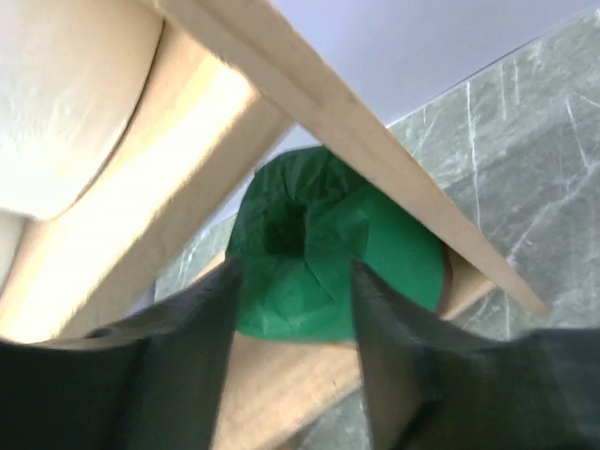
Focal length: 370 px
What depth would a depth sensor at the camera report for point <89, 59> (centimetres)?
approx. 10.5 cm
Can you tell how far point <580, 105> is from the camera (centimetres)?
approx. 43.4 cm
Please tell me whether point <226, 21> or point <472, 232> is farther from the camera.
point <472, 232>
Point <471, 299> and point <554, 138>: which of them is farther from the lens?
point <554, 138>
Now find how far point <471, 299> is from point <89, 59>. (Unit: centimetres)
approx. 24.1 cm
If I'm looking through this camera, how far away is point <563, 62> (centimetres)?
approx. 46.1 cm
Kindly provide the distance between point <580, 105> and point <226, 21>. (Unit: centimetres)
approx. 51.2 cm
